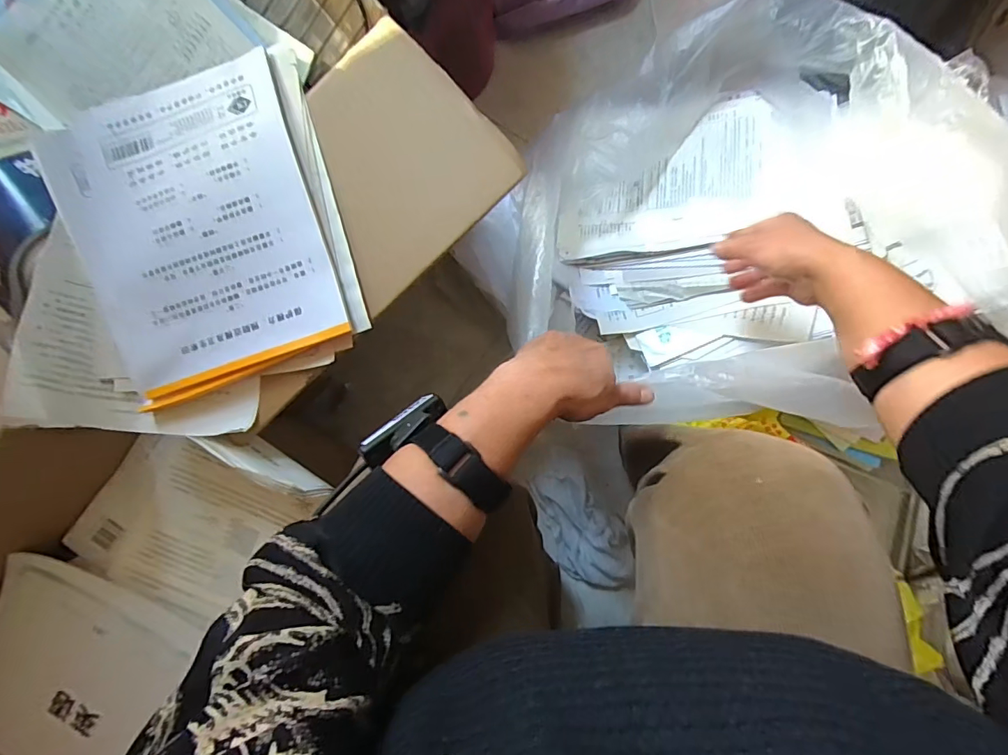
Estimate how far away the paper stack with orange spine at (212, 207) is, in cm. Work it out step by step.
Opposite edges: (146, 92), (250, 373)
Actual size ≈ 26.3 cm
Size in the image = √((250 − 146)² + (373 − 92)²) = 300 px
Focal length ≈ 480 px
Distance = focal length × actual size ÷ size in the image = 480 × 26.3 ÷ 300 = 42.1 cm
